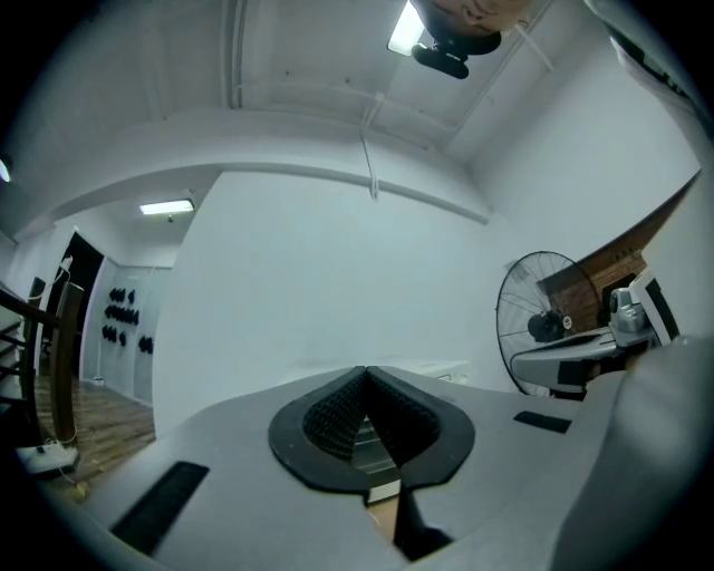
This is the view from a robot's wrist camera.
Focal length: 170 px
Tell me the distance between the camera and the spot at (x=363, y=206). Use a full sentence.
Relative to the camera, the spot at (x=363, y=206) sits at a depth of 97.6 cm.
Of the spot at (x=343, y=131) and the spot at (x=341, y=359), which sits deeper in the scene? Use a full sentence.
Of the spot at (x=343, y=131) and the spot at (x=341, y=359), the one farther from the camera is the spot at (x=343, y=131).
Who's farther from the camera here, the spot at (x=382, y=146) or the spot at (x=375, y=280)? Use a full sentence.
As for the spot at (x=382, y=146) and the spot at (x=375, y=280), the farther away is the spot at (x=382, y=146).
how far away is the spot at (x=435, y=146) from the camera in this shot
Use a full sentence.
From the lens, the spot at (x=435, y=146) is about 168.9 cm away.
Distance, the spot at (x=435, y=146) to the spot at (x=382, y=146)? Use a full sentence.
The vector from the spot at (x=435, y=146) to the spot at (x=382, y=146) has a length of 95.0 cm.
Quick sanity check: the spot at (x=346, y=277) more than 160 cm out from the camera? Yes or no?
No.
How far does the spot at (x=341, y=359) sit from the spot at (x=346, y=277)? Use a full sentence.
The spot at (x=346, y=277) and the spot at (x=341, y=359) are 35.8 cm apart.
